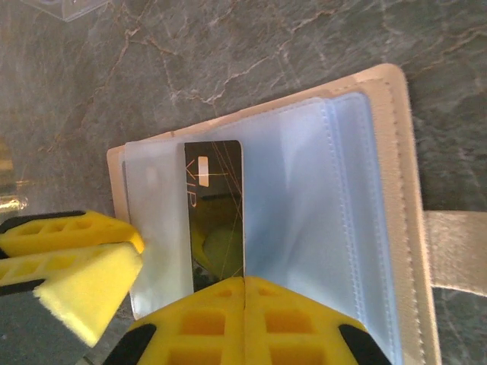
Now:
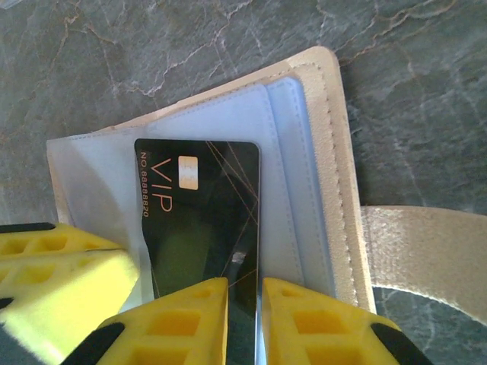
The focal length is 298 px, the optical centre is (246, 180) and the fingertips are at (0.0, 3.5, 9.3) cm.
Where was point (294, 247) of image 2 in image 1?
[353, 247]
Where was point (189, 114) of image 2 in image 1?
[249, 122]
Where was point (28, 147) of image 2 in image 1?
[84, 149]
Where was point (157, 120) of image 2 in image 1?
[216, 127]
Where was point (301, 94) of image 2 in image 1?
[367, 107]
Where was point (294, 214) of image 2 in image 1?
[354, 217]
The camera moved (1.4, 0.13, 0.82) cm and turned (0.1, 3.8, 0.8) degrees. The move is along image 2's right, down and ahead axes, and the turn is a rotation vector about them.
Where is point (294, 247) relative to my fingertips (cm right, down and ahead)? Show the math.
Same point in image 1: (353, 247)
Lens distortion: small
Corrected for the turn = (353, 247) rotated by (-0.1, -3.8, -0.8) degrees = (332, 245)
Disparity in x = 332 - 294 = 38 px
Pixels from centre = 332 - 246 = 86 px
Depth = (focal length * move right - pixels from centre * move ahead) / disparity = (298 * 1.4 - 86 * 0.82) / 38 = (417.2 - 70.52) / 38 = 346.68 / 38 = 9.1 cm
Right of the camera = (x - centre x) * depth / focal length = (294 - 246) * 9.1 / 298 = 1.5 cm
Down from the camera = (y - centre y) * depth / focal length = (247 - 180) * 9.1 / 298 = 2.0 cm
Offset = (right, down, depth) - fingertips = (1.5, 2.0, 9.1) - (0.0, 3.5, 9.3) = (1.5, -1.5, -0.2) cm
Between the fingers? maybe
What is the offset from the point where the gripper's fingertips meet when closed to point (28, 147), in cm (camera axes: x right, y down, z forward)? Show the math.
Same point in image 1: (84, 149)
Lens distortion: small
Corrected for the turn = (84, 149) rotated by (-0.1, -3.8, -0.8) degrees = (57, 151)
Disparity in x = 57 - 28 = 29 px
Pixels from centre = 57 - 246 = -189 px
Depth = (focal length * move right - pixels from centre * move ahead) / disparity = (298 * 1.4 - (-189) * 0.82) / 29 = (417.2 - (-154.98)) / 29 = 572.18 / 29 = 19.7 cm
Right of the camera ≈ -14.6 cm
Down from the camera ≈ -2.2 cm
Offset = (right, down, depth) - fingertips = (-14.6, -2.2, 19.7) - (0.0, 3.5, 9.3) = (-14.6, -5.7, 10.4) cm
Between the fingers? no
